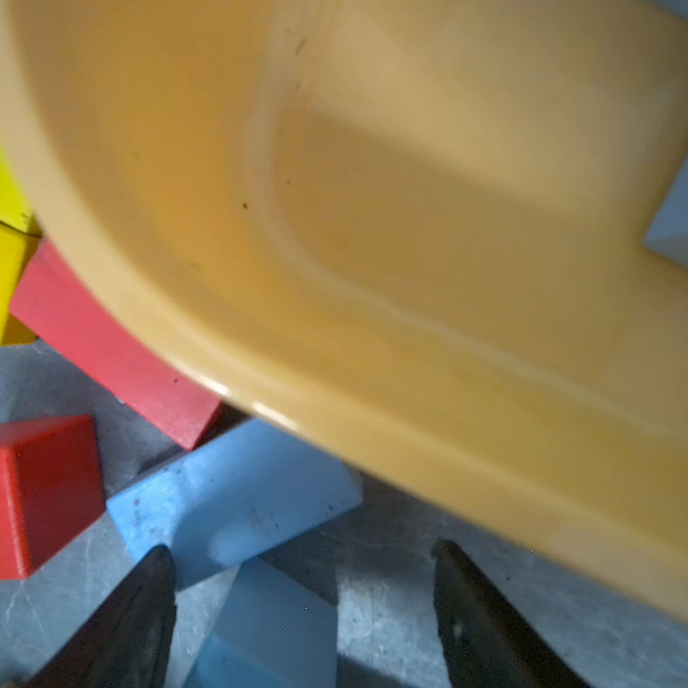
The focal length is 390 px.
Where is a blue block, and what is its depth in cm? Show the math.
Location: (256, 488)
Endpoints: (208, 442), (262, 552)
Span in the image = √((262 - 208)² + (552 - 442)²) = 123 px
Real span ≈ 2.8 cm
Depth = focal length × real span / span in the image = 390 × 2.8 / 123 = 8.9 cm
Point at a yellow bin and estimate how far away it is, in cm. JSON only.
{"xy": [352, 194], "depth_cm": 9.7}
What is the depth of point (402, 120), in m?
0.095
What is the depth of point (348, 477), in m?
0.090
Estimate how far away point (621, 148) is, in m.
0.090
